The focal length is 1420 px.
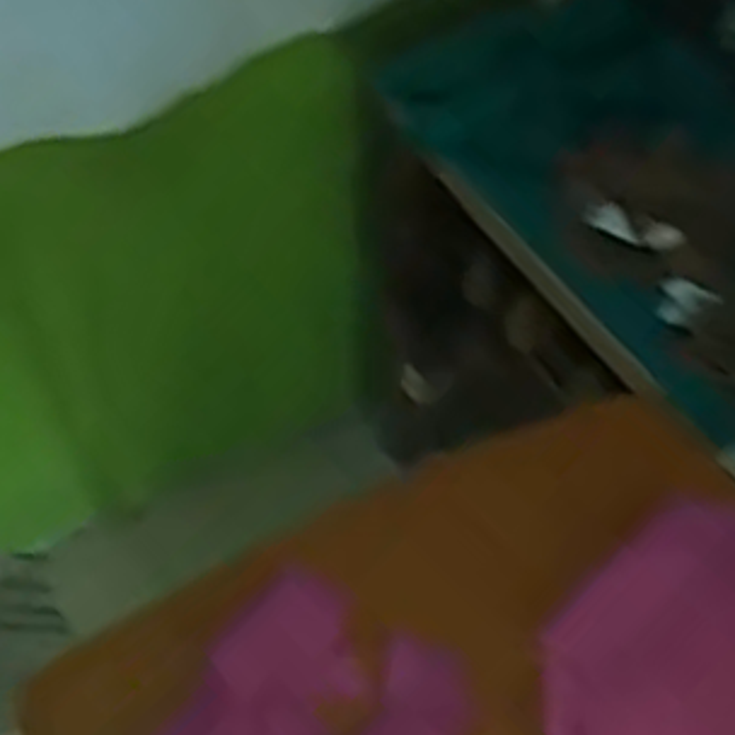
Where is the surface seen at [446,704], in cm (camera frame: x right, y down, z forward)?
(4.4, 19.0, 80.6)

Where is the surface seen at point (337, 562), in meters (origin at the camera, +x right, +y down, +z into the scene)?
(-0.019, 0.123, 0.902)

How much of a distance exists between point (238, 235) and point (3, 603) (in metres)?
0.52

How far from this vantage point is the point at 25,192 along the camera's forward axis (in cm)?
129.1

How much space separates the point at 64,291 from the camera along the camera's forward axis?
1418 millimetres

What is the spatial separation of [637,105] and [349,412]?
0.56m

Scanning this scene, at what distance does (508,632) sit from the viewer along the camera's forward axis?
910mm

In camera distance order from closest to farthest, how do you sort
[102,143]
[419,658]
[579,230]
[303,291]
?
[419,658] → [579,230] → [102,143] → [303,291]

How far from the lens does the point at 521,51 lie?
52.88 inches

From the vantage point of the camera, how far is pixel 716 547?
888 mm

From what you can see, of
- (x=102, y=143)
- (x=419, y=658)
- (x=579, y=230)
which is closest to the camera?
(x=419, y=658)

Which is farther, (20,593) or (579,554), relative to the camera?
(20,593)

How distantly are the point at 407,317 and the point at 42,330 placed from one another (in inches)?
16.92

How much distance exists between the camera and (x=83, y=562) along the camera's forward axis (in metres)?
1.67

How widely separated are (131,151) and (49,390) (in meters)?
0.32

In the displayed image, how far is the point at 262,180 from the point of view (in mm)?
1455

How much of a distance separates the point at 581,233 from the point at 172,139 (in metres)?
0.42

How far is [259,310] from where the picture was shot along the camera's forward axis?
1579mm

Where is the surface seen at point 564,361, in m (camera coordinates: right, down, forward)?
(0.190, -0.006, 1.375)

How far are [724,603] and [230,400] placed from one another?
866 millimetres

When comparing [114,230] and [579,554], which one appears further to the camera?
[114,230]

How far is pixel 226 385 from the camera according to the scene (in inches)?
63.79
